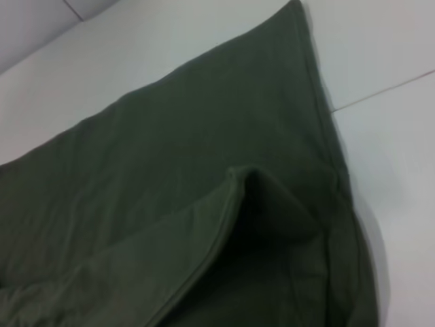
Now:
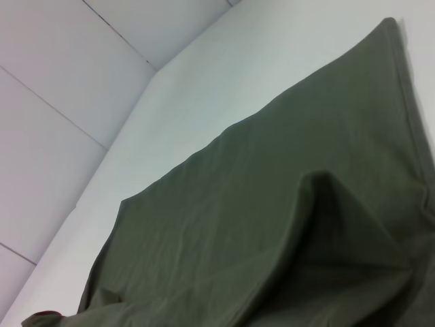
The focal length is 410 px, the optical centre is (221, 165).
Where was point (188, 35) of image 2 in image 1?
[24, 46]
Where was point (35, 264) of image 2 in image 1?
out of view
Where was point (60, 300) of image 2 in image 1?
out of view
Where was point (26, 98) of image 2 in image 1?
out of view
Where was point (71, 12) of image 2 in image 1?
out of view
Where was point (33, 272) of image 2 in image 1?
out of view
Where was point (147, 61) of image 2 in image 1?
out of view
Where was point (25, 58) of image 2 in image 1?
out of view
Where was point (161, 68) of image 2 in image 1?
out of view
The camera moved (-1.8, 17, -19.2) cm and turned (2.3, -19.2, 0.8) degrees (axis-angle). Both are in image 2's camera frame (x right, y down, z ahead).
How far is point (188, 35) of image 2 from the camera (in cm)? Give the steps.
In image 1: (24, 46)
Lens distortion: small
With the camera's turn undone = (24, 46) rotated by (-2.3, 19.2, -0.8) degrees = (174, 75)
Disparity in y = 75 − 35 = 40 px
Pixels from centre = 75 − 165 = -90 px
Depth = (focal length × move down − pixels from centre × move ahead) / disparity = (410 × 17 − (-90) × (-19.2)) / 40 = (6970 − 1728) / 40 = 5242 / 40 = 131.1 cm
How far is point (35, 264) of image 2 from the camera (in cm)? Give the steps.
In image 1: out of view, so can't triangulate
Depth ≈ 98.6 cm
